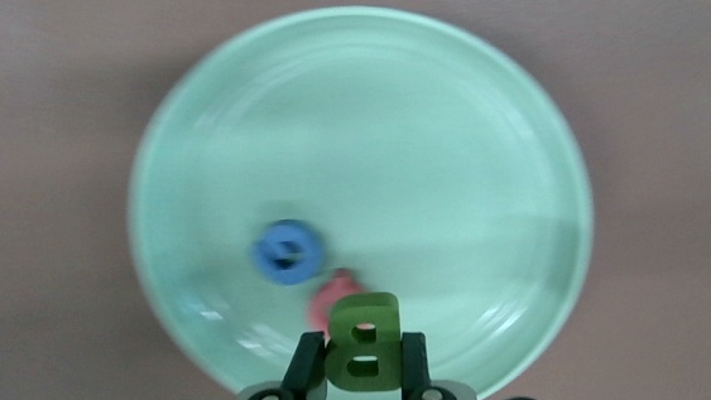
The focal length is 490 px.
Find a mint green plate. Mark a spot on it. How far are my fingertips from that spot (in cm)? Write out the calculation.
Where the fingertips would meet: at (362, 358), depth ≈ 16.4 cm
Mint green plate: at (379, 128), depth ≈ 21.9 cm
Forward = object depth - fingertip depth = 21.9 - 16.4 = 5.5 cm
Right of the fingertips ≈ 0.4 cm
Down from the fingertips ≈ -8.3 cm
Straight-line distance = sqrt(forward^2 + right^2 + down^2) = sqrt(5.5^2 + 0.4^2 + (-8.3)^2) = 10.0 cm
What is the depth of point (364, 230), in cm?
23.5
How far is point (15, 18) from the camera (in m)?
0.210
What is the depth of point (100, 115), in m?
0.222
